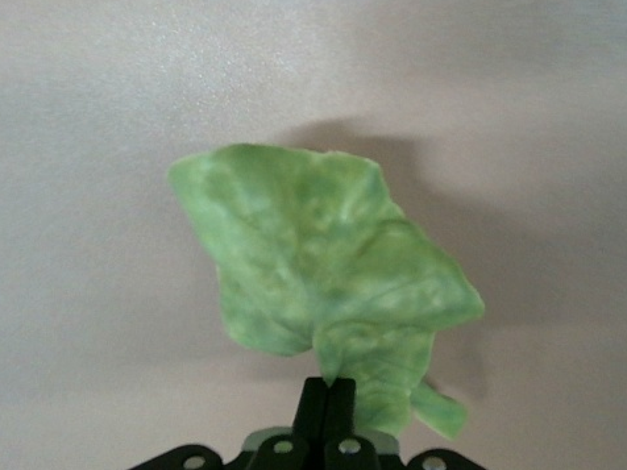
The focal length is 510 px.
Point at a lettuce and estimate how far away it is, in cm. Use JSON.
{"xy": [326, 270], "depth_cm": 15.1}
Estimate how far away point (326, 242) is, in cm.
15.2
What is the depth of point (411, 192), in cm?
19.3
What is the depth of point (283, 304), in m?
0.153
